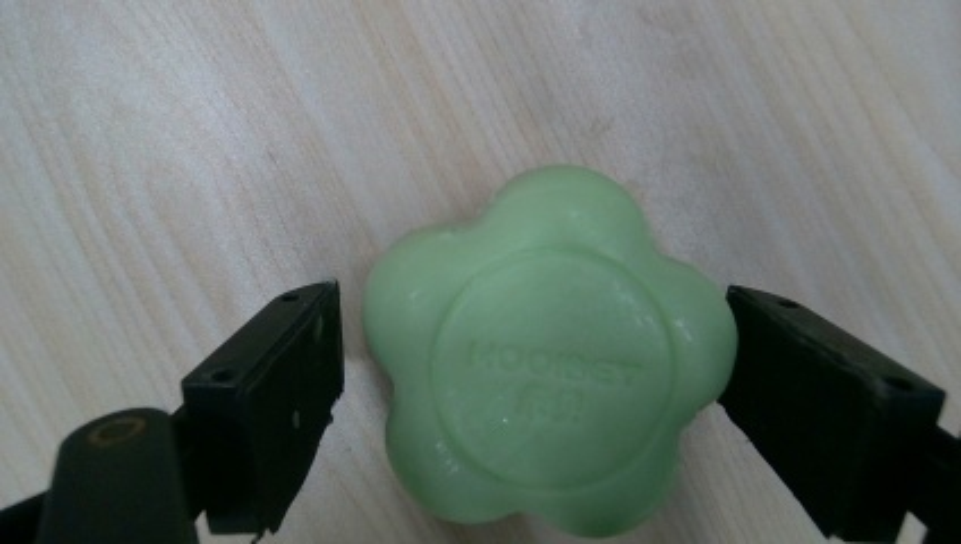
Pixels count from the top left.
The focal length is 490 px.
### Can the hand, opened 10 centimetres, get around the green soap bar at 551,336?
Yes

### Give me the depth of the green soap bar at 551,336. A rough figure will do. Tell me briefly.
8 centimetres, roughly.

